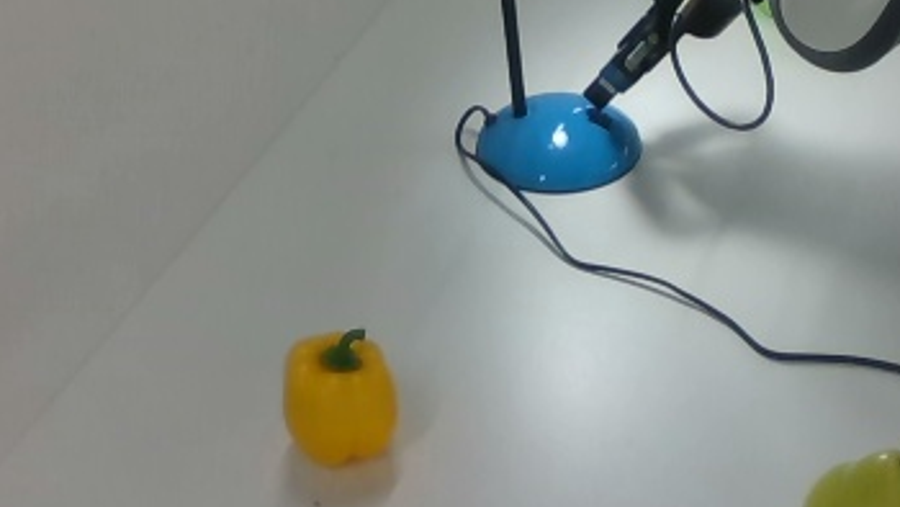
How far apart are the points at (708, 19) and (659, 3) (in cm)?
3.9
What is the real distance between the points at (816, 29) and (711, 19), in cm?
17.2
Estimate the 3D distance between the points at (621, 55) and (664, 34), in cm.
3.7
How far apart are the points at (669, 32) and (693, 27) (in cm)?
1.8
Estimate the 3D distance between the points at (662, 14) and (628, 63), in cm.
4.5
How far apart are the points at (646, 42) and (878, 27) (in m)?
0.239
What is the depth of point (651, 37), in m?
1.205
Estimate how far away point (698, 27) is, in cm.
118.9
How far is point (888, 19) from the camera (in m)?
1.004
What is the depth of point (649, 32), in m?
1.204
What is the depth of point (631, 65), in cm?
120.1
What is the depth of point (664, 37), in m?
1.199
